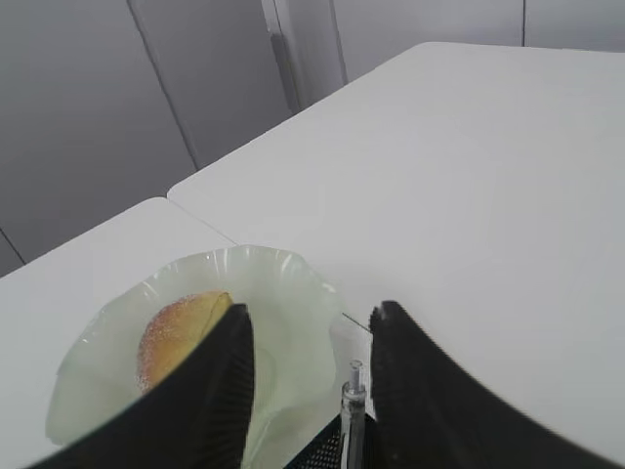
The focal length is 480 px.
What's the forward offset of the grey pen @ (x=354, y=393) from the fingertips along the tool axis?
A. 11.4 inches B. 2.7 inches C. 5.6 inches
B
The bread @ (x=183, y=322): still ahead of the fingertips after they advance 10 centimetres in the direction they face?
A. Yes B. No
A
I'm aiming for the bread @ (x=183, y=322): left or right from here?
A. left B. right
A
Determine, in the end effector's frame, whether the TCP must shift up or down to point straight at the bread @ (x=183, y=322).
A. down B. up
A
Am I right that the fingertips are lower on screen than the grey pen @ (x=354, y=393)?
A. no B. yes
A
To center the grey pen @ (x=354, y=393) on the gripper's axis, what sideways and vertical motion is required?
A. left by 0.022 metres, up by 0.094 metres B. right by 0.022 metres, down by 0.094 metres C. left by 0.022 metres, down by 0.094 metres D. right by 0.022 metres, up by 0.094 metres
B
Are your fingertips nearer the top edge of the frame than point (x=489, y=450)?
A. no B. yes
B
